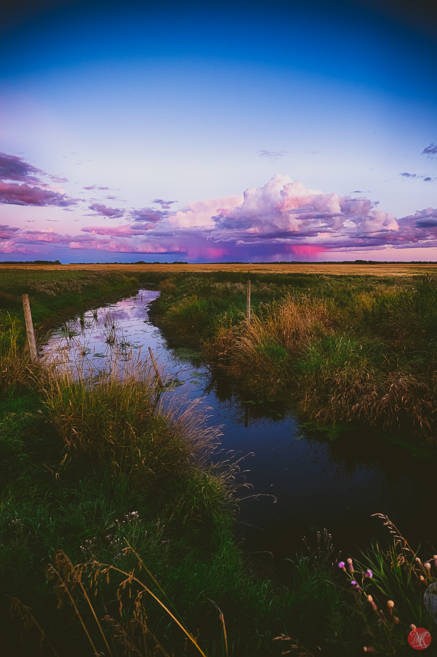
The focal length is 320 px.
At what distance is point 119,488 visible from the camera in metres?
4.09

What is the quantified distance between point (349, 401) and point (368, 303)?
7.45m

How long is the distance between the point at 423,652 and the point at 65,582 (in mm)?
2193

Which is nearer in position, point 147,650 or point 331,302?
point 147,650

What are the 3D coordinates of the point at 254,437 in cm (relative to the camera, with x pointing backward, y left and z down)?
(-695, -80, 240)

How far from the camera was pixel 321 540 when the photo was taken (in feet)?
14.0

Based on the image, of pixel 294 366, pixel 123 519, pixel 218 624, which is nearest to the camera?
pixel 218 624

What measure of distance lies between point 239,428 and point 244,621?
461 cm

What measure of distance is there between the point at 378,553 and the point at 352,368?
4.48 m

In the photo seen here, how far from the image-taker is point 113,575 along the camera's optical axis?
2738 mm

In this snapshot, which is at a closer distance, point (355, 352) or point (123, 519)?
point (123, 519)

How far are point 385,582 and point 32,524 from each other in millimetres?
3311

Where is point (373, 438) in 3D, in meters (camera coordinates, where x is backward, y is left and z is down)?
(-6.64, -3.26, 2.32)

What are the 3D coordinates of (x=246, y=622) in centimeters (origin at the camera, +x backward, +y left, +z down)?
(-271, -24, 252)

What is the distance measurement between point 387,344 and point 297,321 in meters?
2.81

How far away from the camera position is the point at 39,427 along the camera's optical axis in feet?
16.8

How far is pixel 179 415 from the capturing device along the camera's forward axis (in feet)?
21.9

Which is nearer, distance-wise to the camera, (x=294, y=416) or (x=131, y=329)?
(x=294, y=416)

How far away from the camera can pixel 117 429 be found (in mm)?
4871

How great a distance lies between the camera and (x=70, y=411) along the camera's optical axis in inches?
190

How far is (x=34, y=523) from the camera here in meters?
3.28

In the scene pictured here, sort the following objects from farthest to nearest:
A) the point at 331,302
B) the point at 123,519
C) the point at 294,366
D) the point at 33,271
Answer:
the point at 33,271, the point at 331,302, the point at 294,366, the point at 123,519

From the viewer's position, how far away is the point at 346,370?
25.0 feet
